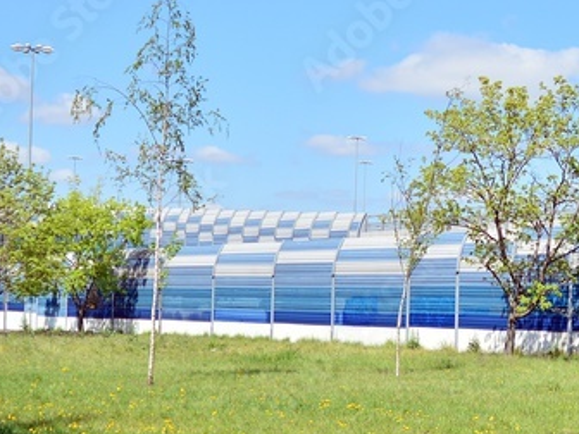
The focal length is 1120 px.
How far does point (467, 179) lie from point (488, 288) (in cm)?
543

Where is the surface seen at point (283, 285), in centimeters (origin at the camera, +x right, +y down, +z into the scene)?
(-17, 294, 4907)

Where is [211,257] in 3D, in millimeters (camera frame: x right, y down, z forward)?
(-3547, 1941, 54812)

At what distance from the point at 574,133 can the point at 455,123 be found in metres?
3.59

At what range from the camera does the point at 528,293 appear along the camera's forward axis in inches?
1359

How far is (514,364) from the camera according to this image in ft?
98.2

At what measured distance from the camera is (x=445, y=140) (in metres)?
33.8

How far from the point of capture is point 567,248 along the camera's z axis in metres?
34.7

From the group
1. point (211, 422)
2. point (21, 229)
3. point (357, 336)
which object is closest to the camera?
point (211, 422)

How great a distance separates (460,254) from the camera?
39297 mm

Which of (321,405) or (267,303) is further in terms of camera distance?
(267,303)

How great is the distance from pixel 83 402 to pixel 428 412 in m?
6.23

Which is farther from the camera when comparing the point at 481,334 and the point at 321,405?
the point at 481,334

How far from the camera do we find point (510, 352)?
113 feet

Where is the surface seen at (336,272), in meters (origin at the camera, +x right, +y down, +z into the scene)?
(1.98, 2.28, 46.04)

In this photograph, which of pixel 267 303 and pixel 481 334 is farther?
pixel 267 303

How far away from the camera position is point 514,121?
3322cm

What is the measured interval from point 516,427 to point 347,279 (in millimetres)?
29142

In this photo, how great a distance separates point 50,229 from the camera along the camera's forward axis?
181 feet

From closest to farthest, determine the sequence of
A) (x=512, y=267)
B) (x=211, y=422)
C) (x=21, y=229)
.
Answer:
(x=211, y=422) → (x=512, y=267) → (x=21, y=229)

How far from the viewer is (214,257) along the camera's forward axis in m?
54.5

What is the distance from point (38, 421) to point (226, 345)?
2470 centimetres

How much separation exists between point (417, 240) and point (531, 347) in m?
8.09
